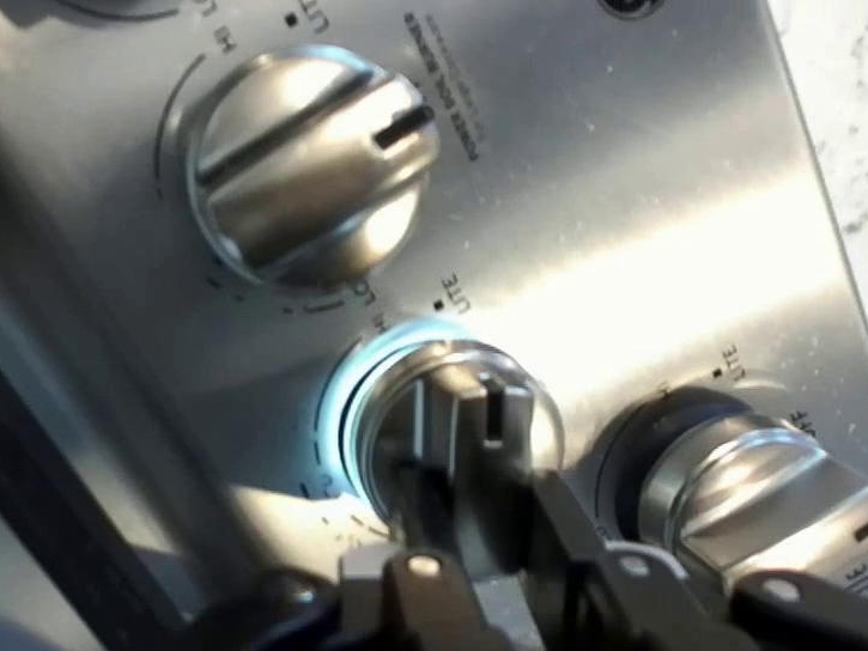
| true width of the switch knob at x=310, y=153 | 4.1 cm |
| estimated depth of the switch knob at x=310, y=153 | 13.6 cm |
